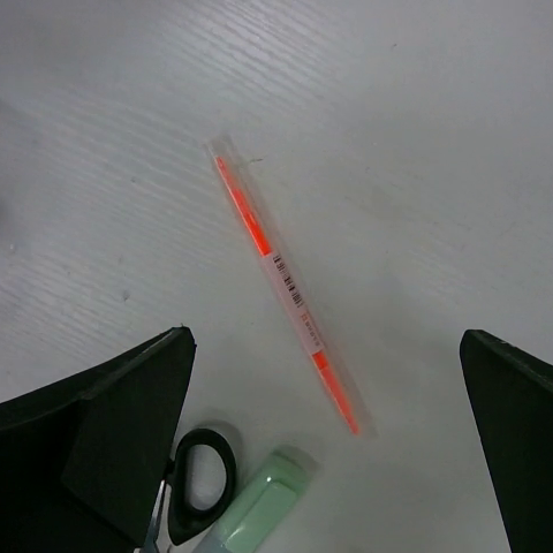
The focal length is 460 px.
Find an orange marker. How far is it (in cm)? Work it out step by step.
Pixel: (273, 262)
Edge pixels: (214, 144), (358, 432)
Size in the image = √((358 − 214)² + (432 − 144)²) = 322 px
Physical size ≈ 14.5 cm
Distance from the camera = focal length × physical size ÷ size in the image = 460 × 14.5 ÷ 322 = 20.7 cm
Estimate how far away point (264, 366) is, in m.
0.208
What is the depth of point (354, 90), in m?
0.188
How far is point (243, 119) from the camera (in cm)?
18.9
